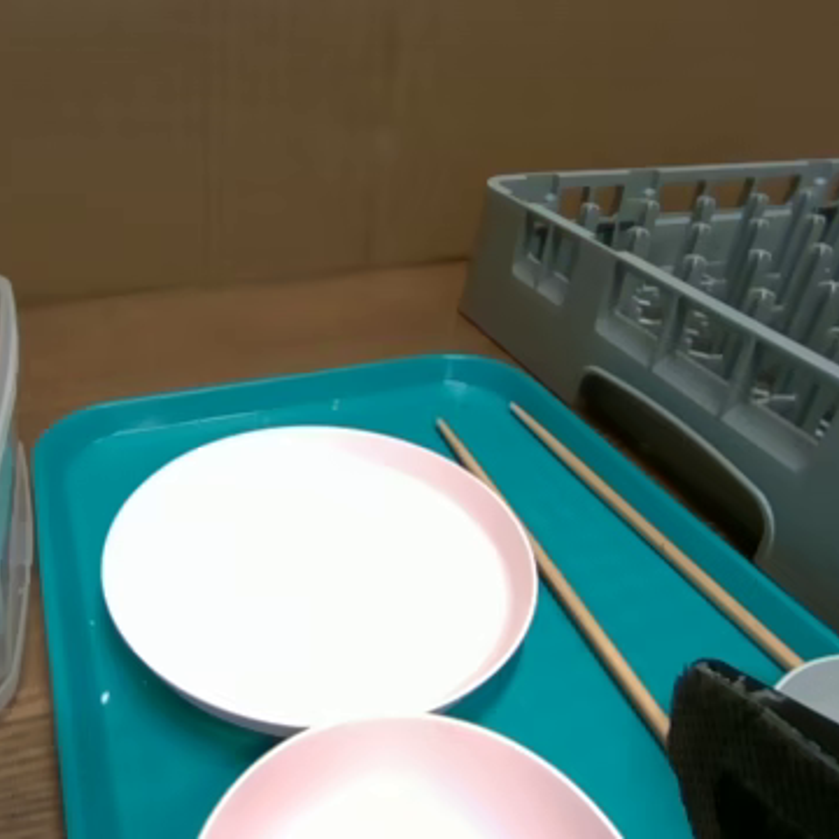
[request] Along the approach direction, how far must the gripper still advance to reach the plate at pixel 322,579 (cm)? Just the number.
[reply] 20.3
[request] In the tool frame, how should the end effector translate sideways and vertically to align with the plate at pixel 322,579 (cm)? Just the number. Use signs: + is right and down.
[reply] (0.5, 14.1)
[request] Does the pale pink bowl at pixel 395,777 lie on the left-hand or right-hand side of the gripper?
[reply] right
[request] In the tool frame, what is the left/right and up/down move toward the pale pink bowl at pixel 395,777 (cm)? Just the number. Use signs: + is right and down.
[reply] (2.6, 12.5)
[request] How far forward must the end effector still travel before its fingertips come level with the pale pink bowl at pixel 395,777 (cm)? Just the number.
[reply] 8.7
